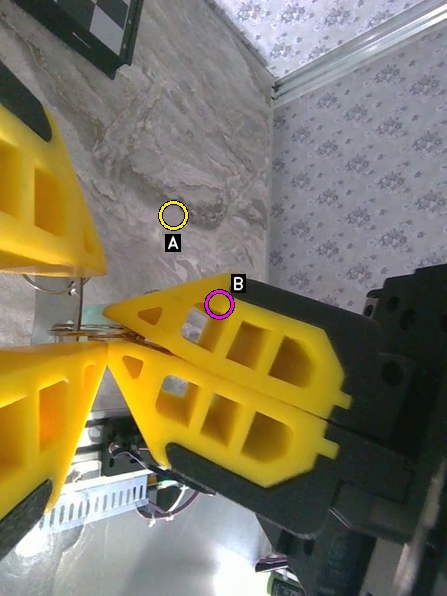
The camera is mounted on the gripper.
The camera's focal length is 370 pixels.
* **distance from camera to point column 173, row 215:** 56.2 cm.
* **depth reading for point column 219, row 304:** 9.3 cm.
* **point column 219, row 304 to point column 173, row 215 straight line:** 49.3 cm.
